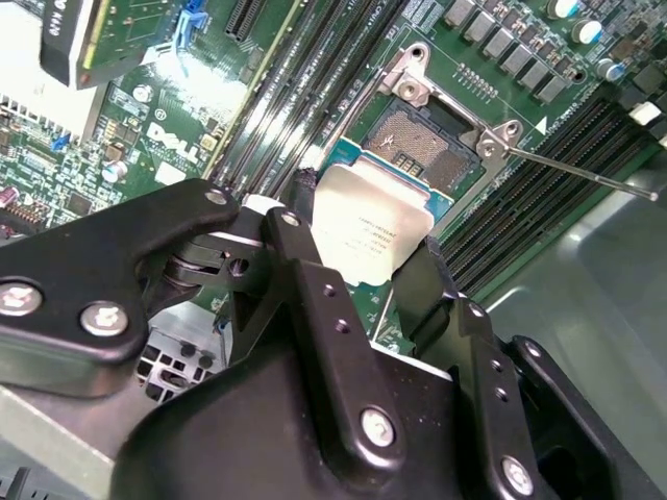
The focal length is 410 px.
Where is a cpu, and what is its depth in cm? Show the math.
Pixel: (368, 219)
Edges: (314, 191), (415, 249)
Apparent size = sqrt((415 - 314)**2 + (249 - 191)**2) = 116 px
Real size ~ 4.3 cm
Depth = focal length * real size / apparent size = 410 * 4.3 / 116 = 15.2 cm
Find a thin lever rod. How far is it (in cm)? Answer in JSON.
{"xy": [584, 175], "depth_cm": 14.7}
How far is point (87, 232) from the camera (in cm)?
7.5
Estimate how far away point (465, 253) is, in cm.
22.4
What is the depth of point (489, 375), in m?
0.090
